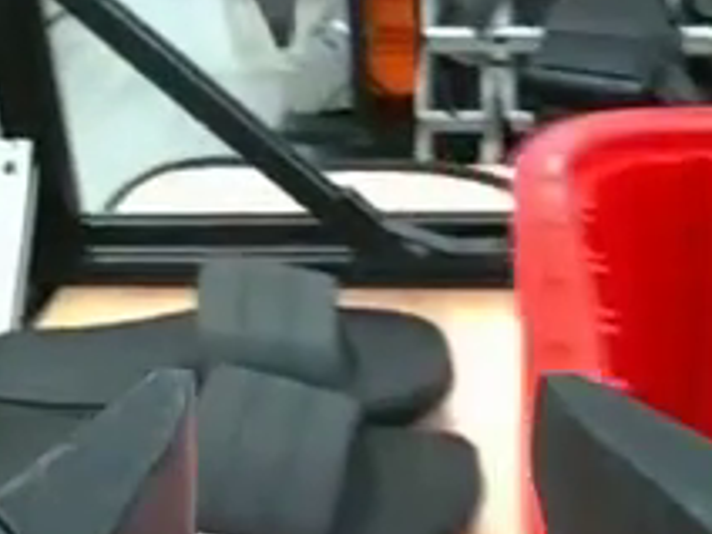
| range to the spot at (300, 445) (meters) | 0.48 |
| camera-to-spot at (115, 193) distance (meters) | 0.78 |
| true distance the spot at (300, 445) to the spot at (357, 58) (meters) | 2.26 |
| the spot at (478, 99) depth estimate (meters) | 2.30 |
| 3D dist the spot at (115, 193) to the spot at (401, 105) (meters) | 1.91 |
